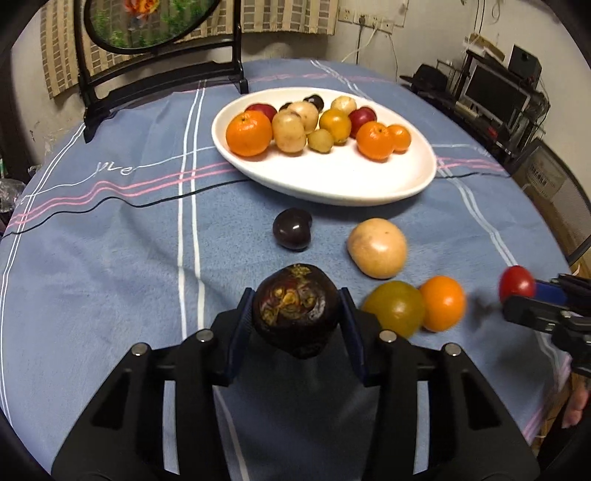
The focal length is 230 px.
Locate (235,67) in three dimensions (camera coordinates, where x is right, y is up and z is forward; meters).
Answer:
(-0.124, 0.349, 0.368)

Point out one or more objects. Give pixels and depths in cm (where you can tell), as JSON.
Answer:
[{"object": "dark purple mangosteen", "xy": [296, 311], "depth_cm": 10.1}, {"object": "red fruit", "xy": [516, 283]}, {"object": "tan round fruit", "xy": [378, 247], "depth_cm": 14.4}, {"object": "monitor", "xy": [495, 93]}, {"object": "black stand", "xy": [159, 80], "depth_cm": 32.9}, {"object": "white oval plate", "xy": [332, 185]}]

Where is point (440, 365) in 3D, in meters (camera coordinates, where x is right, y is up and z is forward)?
(0.053, -0.047, 0.059)

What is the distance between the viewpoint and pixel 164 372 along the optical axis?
63 millimetres

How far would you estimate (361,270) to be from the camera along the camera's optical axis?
16.1 centimetres

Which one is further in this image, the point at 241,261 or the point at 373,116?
the point at 373,116

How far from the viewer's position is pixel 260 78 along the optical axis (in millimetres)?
416

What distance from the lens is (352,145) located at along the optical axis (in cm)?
25.6

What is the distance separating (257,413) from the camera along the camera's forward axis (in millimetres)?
98

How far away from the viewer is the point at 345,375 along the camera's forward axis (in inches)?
4.53

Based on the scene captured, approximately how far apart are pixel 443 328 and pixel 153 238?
0.23 metres

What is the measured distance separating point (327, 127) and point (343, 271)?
6.54 inches

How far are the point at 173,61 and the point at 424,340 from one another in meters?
1.25

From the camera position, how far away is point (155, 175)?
0.691ft

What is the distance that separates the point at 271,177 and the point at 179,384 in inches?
5.57

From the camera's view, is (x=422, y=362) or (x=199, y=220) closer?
(x=422, y=362)

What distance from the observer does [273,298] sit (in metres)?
0.10

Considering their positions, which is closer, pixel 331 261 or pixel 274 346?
pixel 274 346
